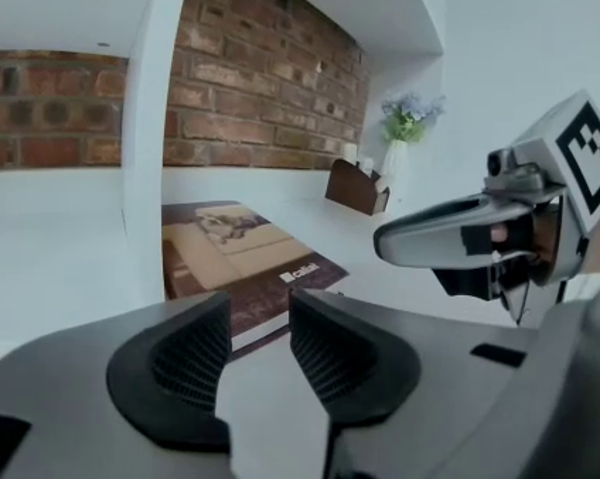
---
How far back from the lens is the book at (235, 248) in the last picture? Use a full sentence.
The camera is separated from the book at (235, 248) in the last picture by 8.8 inches.
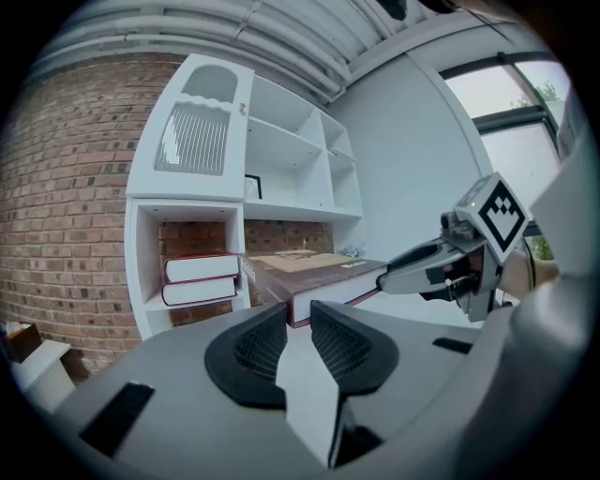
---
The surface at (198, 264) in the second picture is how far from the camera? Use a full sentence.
The surface at (198, 264) in the second picture is at a depth of 10.8 inches.
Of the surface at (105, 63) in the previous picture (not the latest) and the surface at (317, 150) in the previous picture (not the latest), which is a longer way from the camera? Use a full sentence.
Out of the surface at (105, 63) in the previous picture (not the latest) and the surface at (317, 150) in the previous picture (not the latest), the one further from the camera is the surface at (317, 150) in the previous picture (not the latest).
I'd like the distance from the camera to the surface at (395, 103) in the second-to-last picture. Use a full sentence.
The range from the camera to the surface at (395, 103) in the second-to-last picture is 19.7 inches.
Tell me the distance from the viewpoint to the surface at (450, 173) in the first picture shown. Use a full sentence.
The camera is separated from the surface at (450, 173) in the first picture shown by 21.4 inches.
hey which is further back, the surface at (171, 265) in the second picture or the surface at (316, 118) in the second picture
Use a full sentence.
Checking the surface at (171, 265) in the second picture against the surface at (316, 118) in the second picture, the farther from the camera turns out to be the surface at (316, 118) in the second picture.
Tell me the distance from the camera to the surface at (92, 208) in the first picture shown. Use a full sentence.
In camera coordinates, the surface at (92, 208) in the first picture shown has a depth of 8.9 inches.
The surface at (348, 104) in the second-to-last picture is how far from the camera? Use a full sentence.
From where the picture was taken, the surface at (348, 104) in the second-to-last picture is about 26.0 inches away.
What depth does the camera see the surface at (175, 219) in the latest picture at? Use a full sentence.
The distance between the lens and the surface at (175, 219) in the latest picture is 15.1 inches.
